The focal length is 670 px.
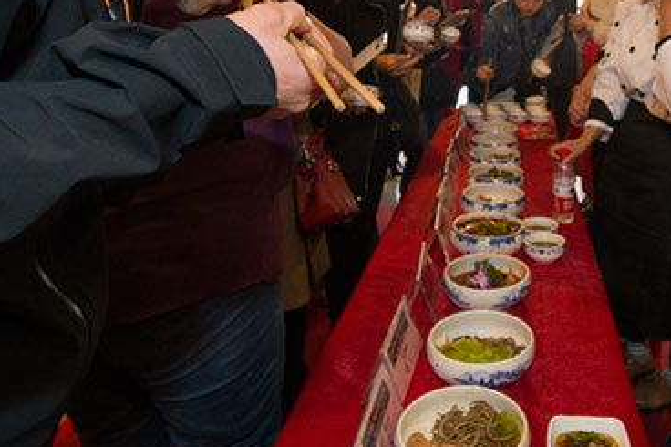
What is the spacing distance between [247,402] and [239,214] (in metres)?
0.41

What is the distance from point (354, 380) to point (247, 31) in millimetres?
847

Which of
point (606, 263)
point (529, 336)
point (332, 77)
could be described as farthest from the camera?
point (606, 263)

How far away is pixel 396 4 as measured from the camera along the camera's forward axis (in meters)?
3.13

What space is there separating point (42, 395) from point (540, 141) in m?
2.84

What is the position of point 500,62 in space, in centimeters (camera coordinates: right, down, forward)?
(121, -119, 478)

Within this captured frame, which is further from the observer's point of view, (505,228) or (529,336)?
(505,228)

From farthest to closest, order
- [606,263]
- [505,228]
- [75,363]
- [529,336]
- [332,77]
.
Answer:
[606,263]
[505,228]
[529,336]
[332,77]
[75,363]

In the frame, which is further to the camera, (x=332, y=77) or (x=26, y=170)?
(x=332, y=77)

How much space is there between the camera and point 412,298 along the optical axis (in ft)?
4.52

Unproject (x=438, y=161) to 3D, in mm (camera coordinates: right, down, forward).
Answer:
(495, -295, 3201)

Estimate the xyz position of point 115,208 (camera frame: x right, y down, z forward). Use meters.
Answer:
(-0.41, -0.04, 1.50)

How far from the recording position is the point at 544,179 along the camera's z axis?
2.67 m

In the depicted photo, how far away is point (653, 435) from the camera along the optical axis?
235 centimetres

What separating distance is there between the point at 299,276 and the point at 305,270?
33 millimetres

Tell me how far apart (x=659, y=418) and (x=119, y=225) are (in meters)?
2.00

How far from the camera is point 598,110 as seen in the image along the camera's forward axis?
2734mm

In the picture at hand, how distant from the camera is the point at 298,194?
214cm

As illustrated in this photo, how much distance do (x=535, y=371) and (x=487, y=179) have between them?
127cm

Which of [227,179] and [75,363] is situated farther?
[227,179]

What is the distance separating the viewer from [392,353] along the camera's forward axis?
123 cm

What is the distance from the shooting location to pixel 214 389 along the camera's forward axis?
1.57 meters

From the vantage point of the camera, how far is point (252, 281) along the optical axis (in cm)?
157
